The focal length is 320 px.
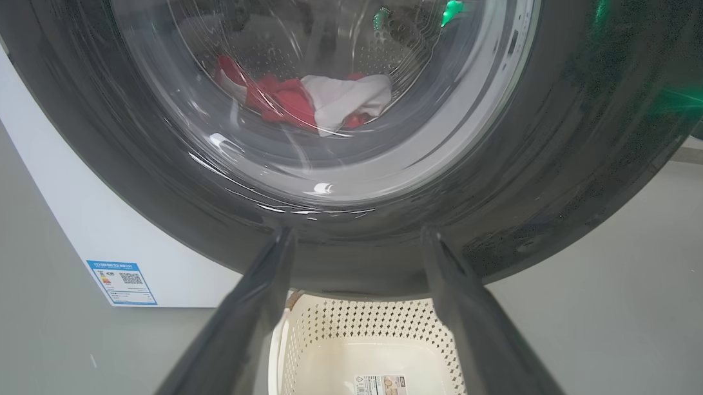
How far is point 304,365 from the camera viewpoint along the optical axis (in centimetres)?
49.8

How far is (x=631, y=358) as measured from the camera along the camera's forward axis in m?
0.571

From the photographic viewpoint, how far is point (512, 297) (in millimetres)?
650

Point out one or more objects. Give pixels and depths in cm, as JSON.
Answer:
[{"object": "basket", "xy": [365, 318], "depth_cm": 52.5}]

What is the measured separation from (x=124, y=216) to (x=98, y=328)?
0.859 feet

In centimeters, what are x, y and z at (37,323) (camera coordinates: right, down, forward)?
(-51.7, 20.9, 50.6)

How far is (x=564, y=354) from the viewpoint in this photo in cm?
56.6

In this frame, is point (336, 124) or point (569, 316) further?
point (569, 316)

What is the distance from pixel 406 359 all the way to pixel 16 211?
0.875 metres

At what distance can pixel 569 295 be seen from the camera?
67.0cm

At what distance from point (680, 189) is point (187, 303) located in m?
1.559

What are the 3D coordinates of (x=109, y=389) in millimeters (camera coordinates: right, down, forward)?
(-349, 278, 452)

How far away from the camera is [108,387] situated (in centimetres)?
45.3

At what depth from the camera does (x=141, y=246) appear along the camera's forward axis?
0.431 metres

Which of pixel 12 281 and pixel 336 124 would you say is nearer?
pixel 336 124

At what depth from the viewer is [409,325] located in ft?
1.754

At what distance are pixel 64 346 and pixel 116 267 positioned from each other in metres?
0.174
